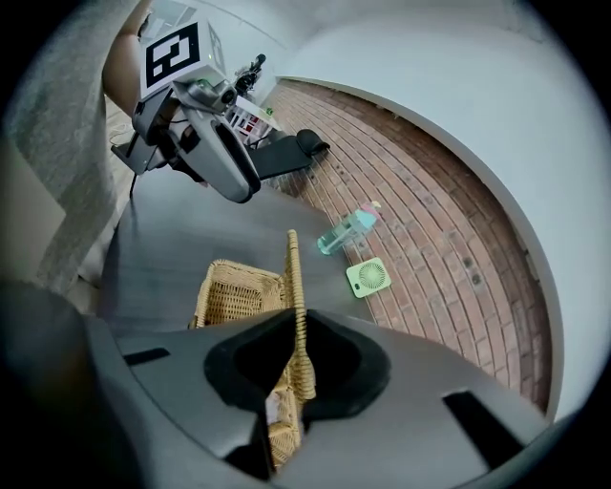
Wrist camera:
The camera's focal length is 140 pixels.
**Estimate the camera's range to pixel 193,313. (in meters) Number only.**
0.192

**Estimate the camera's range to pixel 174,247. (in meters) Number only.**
0.221

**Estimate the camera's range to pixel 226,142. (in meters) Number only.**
0.147

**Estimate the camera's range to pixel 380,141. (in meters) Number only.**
0.651

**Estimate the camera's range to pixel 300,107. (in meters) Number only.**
1.305

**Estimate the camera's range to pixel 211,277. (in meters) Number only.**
0.170

